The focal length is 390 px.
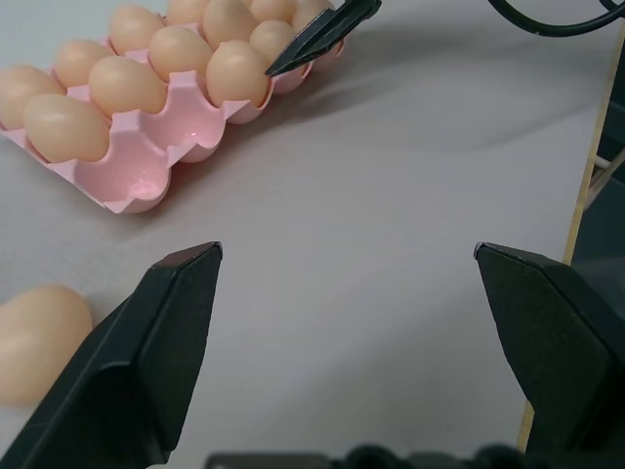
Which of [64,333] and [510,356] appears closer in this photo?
[510,356]

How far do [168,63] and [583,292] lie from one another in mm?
254

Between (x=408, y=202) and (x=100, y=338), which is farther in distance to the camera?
(x=408, y=202)

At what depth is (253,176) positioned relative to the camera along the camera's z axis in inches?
9.42

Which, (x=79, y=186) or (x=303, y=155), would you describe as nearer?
(x=79, y=186)

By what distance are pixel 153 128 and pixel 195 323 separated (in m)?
0.185

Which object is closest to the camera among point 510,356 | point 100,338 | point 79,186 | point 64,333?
point 100,338

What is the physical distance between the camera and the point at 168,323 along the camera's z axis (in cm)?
6.6

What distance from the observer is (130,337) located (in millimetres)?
60

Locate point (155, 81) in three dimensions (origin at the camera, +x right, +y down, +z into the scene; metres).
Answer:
(-0.098, -0.096, 0.237)

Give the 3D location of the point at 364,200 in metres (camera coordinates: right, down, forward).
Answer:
(0.030, -0.021, 0.227)

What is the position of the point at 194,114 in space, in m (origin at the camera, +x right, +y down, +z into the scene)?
(-0.075, -0.077, 0.242)

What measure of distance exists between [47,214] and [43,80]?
0.274 feet

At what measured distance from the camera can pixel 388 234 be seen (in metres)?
0.213

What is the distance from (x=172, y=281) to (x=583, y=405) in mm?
74

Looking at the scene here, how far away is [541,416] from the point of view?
7.5 centimetres

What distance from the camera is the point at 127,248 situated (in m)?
0.208

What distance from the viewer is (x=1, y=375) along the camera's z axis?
146mm

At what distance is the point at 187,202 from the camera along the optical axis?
0.226 metres

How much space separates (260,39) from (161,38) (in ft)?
0.205

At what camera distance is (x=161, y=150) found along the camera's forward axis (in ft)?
0.735

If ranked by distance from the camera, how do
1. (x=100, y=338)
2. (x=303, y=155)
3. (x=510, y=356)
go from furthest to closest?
(x=303, y=155), (x=510, y=356), (x=100, y=338)
